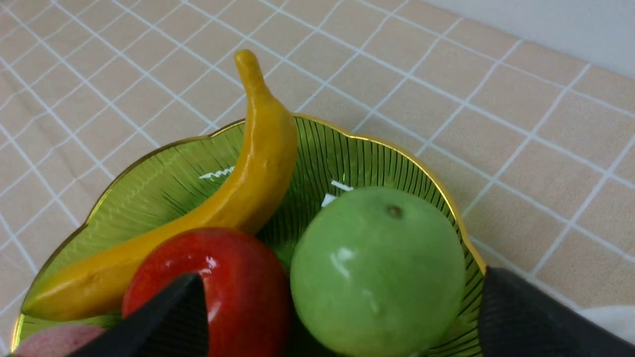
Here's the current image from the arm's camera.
Point to the round green apple. Answer: (376, 273)
Using depth, how far is the point at (479, 157) from the point at (374, 152)? Round it. Use a full sentence. Answer: The distance from the point at (479, 157) to the point at (374, 152) is 8 centimetres.
camera to the point at (272, 65) distance pls
Round it. Use a full sentence. Answer: The camera sees the point at (272, 65) at a depth of 40 centimetres.
